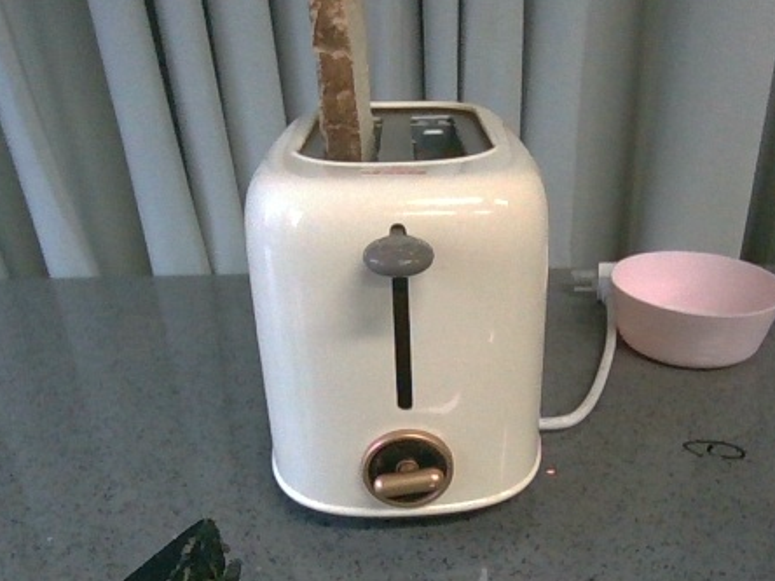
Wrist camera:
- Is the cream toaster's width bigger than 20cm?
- No.
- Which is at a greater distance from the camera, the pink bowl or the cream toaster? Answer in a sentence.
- Of the pair the pink bowl and the cream toaster, the one farther out is the pink bowl.
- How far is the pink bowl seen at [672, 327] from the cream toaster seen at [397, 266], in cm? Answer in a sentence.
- The distance separating the pink bowl seen at [672, 327] and the cream toaster seen at [397, 266] is roughly 27.0cm.
